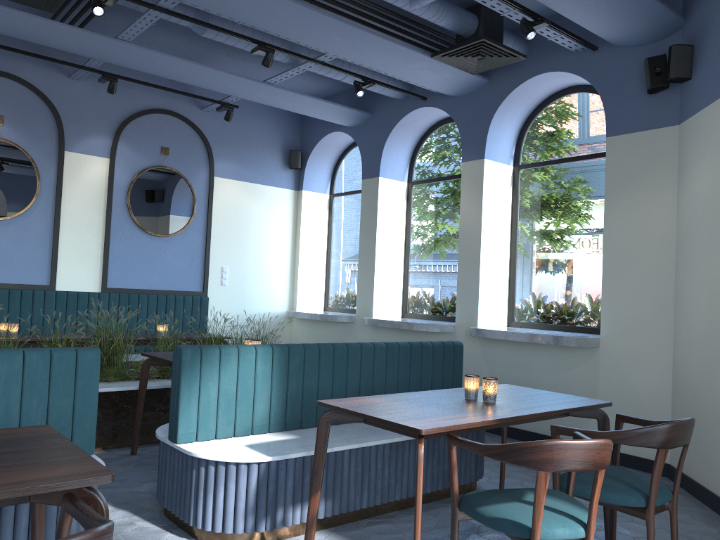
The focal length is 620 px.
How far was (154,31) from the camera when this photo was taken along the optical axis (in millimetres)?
6498

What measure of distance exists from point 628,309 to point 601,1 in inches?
92.2

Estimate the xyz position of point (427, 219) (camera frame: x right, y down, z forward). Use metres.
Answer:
(0.82, -0.61, 7.49)

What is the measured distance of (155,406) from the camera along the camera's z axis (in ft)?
16.2

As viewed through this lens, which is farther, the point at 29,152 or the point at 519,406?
the point at 29,152

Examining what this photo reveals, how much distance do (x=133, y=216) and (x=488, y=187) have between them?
4.06m

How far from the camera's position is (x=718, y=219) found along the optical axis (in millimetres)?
4089

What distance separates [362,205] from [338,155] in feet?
4.86

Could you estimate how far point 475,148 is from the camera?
634 centimetres

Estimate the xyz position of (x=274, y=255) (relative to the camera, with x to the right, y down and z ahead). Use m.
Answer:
(-1.17, -0.20, 8.54)

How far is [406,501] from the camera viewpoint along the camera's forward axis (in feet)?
12.2

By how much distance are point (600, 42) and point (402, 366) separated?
335 centimetres

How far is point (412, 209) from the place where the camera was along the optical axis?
7.71 m

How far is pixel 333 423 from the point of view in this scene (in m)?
3.84

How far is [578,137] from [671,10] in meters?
1.57

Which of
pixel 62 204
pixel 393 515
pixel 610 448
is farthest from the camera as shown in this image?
pixel 62 204

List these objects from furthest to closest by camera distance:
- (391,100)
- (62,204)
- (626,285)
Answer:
(391,100) > (62,204) > (626,285)

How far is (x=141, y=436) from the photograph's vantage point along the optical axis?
193 inches

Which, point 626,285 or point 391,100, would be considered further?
point 391,100

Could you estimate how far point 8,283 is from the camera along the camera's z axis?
6452 mm

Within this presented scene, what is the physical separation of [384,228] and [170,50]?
3.16 metres

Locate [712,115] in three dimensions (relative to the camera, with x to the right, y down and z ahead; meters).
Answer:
(2.40, -1.05, 4.24)

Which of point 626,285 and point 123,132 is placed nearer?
point 626,285
